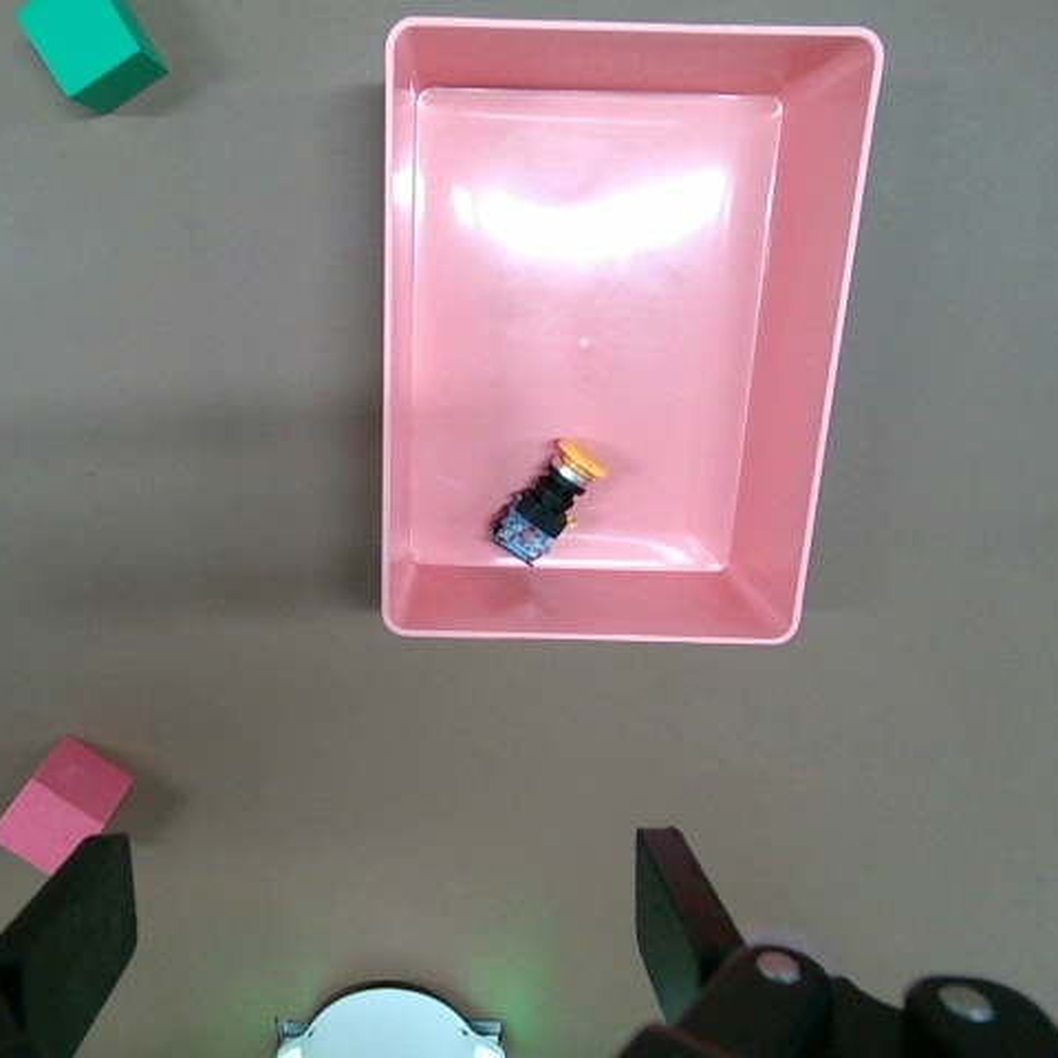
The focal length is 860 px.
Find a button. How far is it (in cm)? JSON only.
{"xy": [545, 505], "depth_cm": 54.7}
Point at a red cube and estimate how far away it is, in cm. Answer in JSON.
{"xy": [60, 803], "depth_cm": 57.9}
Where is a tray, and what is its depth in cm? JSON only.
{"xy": [613, 607], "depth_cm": 53.5}
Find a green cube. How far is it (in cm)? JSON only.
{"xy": [91, 49], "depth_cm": 45.3}
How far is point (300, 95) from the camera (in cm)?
50.4
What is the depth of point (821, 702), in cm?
61.2
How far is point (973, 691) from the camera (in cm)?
60.7
